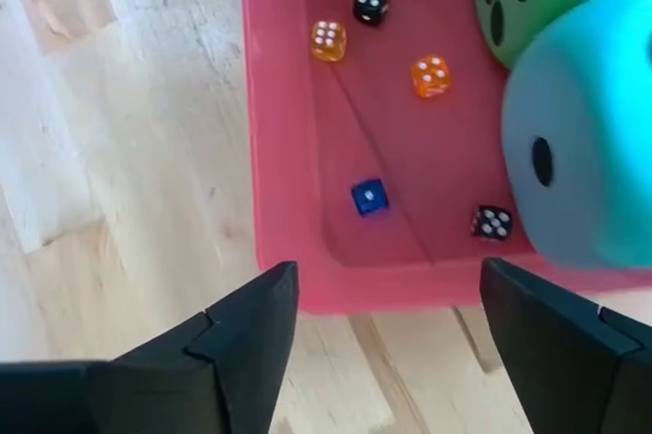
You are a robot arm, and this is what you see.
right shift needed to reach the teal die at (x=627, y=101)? Yes.
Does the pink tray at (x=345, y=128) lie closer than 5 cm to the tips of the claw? No.
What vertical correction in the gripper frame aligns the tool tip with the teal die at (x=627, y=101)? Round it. Up 5 cm.
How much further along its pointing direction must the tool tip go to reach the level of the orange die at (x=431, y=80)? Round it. 9 cm.
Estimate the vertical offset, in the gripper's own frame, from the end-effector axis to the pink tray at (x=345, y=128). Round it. Up 3 cm.
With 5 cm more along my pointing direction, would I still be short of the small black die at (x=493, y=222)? Yes.
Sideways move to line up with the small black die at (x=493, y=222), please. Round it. Right 5 cm.
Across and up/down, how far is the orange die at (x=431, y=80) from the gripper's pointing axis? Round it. Right 2 cm / up 5 cm.
